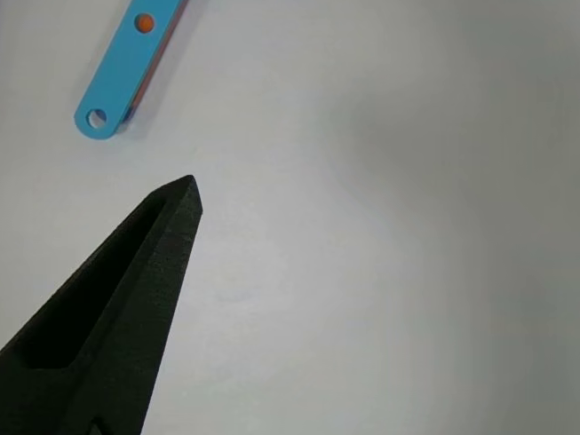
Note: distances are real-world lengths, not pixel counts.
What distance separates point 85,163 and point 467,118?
0.193 metres

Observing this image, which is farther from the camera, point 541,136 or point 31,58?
point 31,58

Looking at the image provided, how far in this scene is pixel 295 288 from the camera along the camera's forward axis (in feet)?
0.991

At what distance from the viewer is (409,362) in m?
0.300

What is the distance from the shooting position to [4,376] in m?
0.081

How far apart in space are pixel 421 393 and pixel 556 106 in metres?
0.166

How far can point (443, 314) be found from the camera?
29.5 centimetres

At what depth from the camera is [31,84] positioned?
1.001 feet

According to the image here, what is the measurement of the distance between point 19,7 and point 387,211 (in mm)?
205

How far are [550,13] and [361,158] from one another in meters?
0.121

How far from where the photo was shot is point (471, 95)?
0.284 metres

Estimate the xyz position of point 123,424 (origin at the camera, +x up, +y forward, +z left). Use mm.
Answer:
(-32, 93, 25)

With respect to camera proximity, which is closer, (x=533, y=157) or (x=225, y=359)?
(x=533, y=157)

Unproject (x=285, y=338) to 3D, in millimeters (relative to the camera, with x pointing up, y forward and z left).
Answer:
(-63, 305, 1)

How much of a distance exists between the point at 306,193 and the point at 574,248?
0.143m

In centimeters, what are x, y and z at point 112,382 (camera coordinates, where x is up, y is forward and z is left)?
(-2.4, 8.9, 2.5)

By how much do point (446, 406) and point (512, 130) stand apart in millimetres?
150

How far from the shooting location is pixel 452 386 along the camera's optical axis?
0.299m

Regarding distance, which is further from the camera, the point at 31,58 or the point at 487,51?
the point at 31,58

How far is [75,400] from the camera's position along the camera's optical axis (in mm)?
78

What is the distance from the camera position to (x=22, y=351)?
0.278ft
